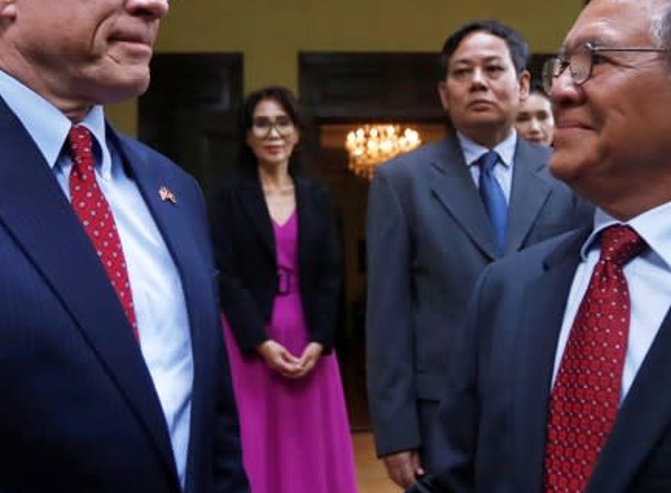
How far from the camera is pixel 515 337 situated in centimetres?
120

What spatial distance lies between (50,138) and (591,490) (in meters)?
0.74

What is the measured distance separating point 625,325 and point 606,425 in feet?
0.41

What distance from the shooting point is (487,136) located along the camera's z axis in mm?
2424

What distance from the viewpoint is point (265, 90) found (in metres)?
3.46

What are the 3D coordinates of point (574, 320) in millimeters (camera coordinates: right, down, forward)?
(300, 93, 1153)

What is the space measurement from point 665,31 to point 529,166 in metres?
1.32

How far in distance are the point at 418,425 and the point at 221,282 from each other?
3.55 ft

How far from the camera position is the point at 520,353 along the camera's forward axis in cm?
117

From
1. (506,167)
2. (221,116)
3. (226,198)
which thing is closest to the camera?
(506,167)

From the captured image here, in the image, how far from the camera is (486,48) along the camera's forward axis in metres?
2.44

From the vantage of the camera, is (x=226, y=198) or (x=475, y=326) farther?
(x=226, y=198)

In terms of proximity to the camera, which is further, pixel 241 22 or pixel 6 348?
pixel 241 22

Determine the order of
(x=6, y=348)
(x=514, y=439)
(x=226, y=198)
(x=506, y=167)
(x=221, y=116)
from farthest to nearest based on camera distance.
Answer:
(x=221, y=116) → (x=226, y=198) → (x=506, y=167) → (x=514, y=439) → (x=6, y=348)

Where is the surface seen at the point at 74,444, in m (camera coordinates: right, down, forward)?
(-0.27, 0.20, 0.94)

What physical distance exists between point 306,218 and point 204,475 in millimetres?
2218

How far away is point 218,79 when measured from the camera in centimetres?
650

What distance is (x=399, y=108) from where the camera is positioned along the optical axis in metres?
6.64

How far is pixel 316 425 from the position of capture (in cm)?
314

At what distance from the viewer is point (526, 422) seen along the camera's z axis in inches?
43.9

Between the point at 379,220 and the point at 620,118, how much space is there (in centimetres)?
135

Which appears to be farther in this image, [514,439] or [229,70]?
[229,70]

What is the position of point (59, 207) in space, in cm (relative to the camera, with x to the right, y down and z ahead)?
(-30, -4, 102)
